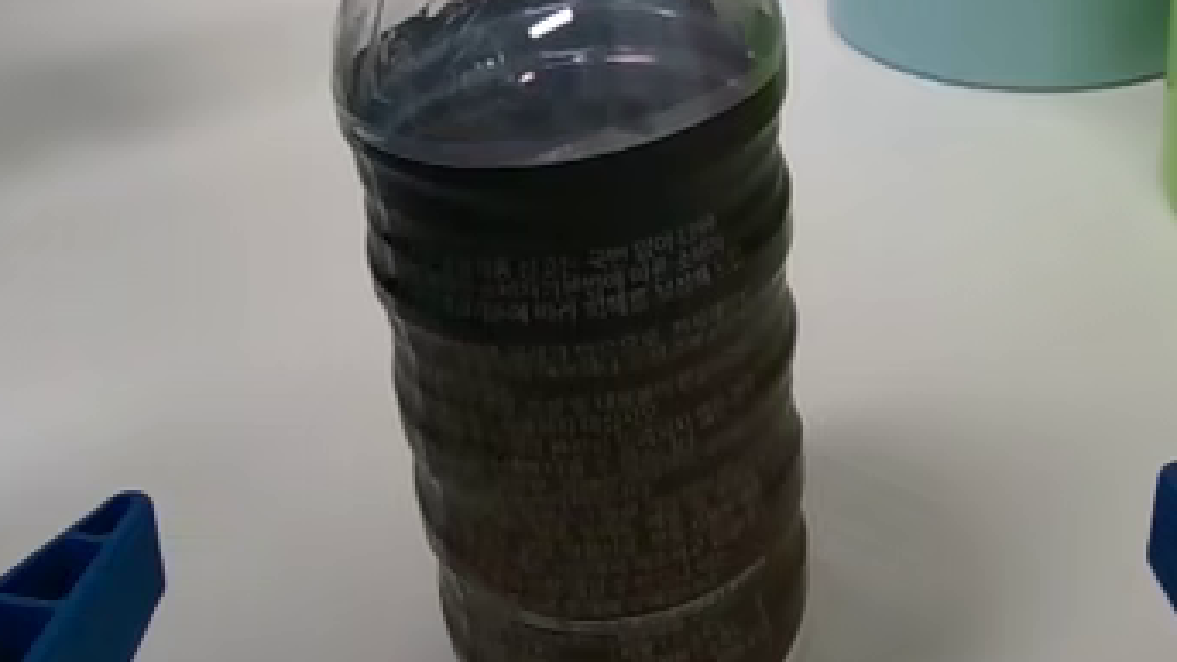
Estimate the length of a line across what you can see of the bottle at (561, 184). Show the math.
True size ~ 6.3 cm
Edges: (366, 193), (787, 174)
Size in the image = sqrt((787 - 366)**2 + (193 - 174)**2) = 421 px
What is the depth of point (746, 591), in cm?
22.5
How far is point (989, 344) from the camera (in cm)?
32.9
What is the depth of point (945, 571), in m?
0.265
